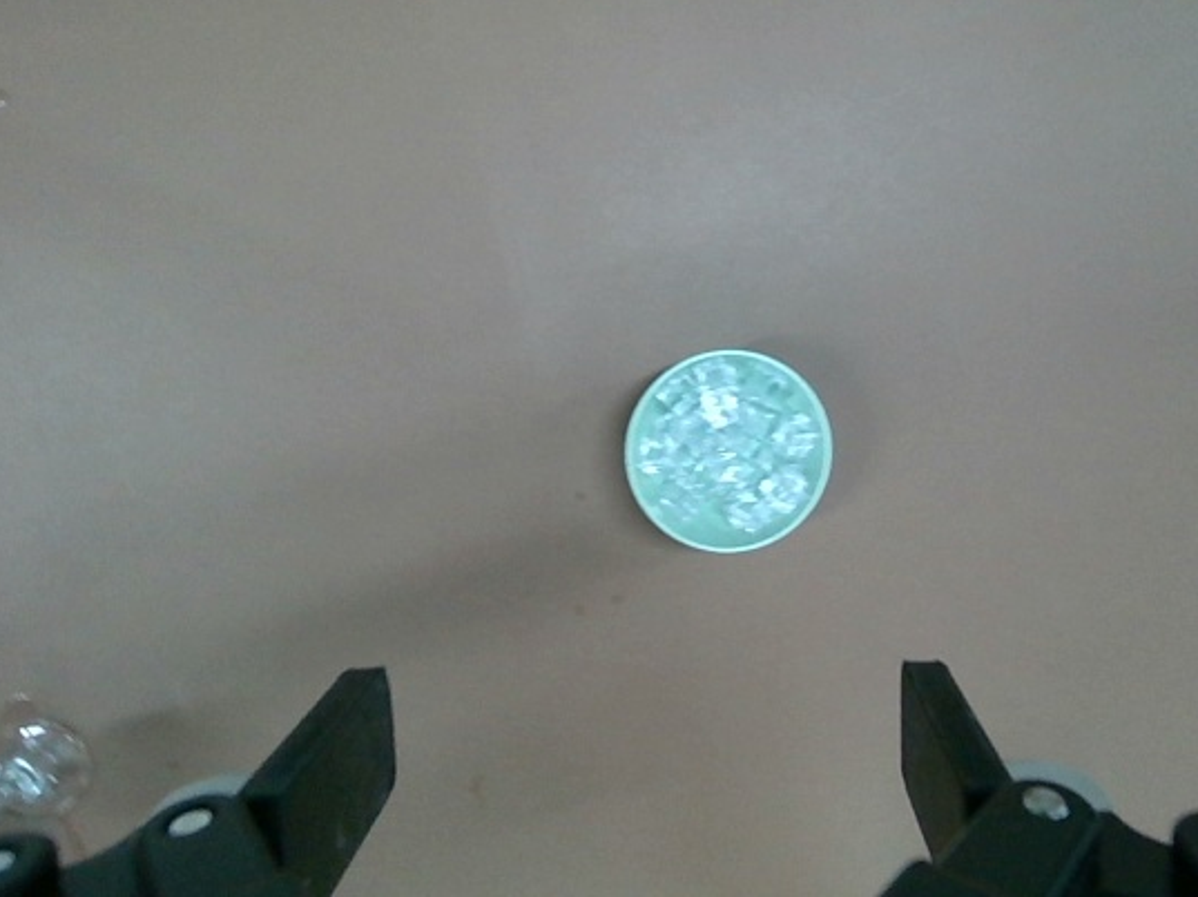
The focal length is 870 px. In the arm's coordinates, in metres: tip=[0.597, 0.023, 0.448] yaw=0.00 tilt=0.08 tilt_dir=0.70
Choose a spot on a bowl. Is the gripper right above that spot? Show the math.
Bowl: pixel (728, 454)
Spot straight below the gripper: (647, 415)
Offset right in the image ≈ 0.054 m
Offset up in the image ≈ -0.029 m
Image right, in the arm's axes = (cos(yaw), sin(yaw)) = (cos(0.00), sin(0.00)) = (1.000, 0.000)
Image up, in the arm's axes = (-sin(yaw), cos(yaw)) = (0.000, 1.000)
Move = offset right × image right + offset up × image up = 0.054 × (1.000, 0.000) + (-0.029) × (0.000, 1.000) = (0.054, -0.029) m
Goal = tip + move = (0.597, 0.023) + (0.054, -0.029) = (0.651, -0.006) m
Distance to move = √(0.054² + (-0.029)²) = 0.061 m
Lined up (within 0.02 m)? 0.061 ≥ 0.02, so no
